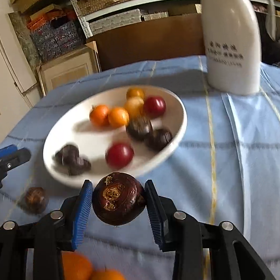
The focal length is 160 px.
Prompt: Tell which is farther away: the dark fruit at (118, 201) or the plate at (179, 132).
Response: The plate.

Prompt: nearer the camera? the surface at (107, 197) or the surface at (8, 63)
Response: The surface at (107, 197).

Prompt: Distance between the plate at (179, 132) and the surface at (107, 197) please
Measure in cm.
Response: 13.5 centimetres.

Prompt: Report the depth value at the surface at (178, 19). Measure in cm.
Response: 82.6 centimetres.

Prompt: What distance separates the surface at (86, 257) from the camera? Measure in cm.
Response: 14.4 centimetres.

